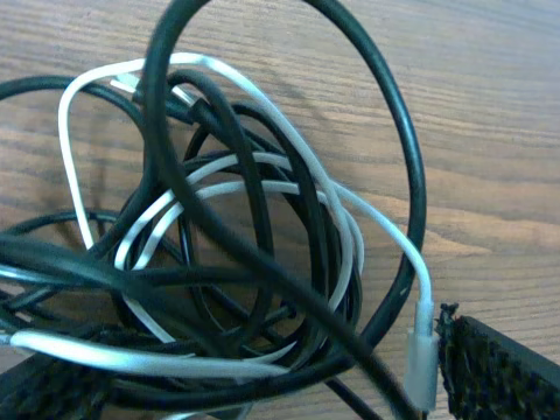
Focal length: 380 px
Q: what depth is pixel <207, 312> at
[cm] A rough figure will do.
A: The z-distance from the camera to pixel <207, 312> is 16 cm.
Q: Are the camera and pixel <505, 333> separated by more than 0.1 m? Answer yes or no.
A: Yes
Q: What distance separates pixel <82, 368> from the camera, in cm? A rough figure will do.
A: In this image, the depth of pixel <82, 368> is roughly 8 cm.
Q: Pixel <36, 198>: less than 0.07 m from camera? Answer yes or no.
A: No
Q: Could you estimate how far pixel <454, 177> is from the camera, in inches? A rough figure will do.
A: The distance from the camera to pixel <454, 177> is 9 in.
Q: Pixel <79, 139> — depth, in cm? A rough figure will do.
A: The z-distance from the camera to pixel <79, 139> is 18 cm.
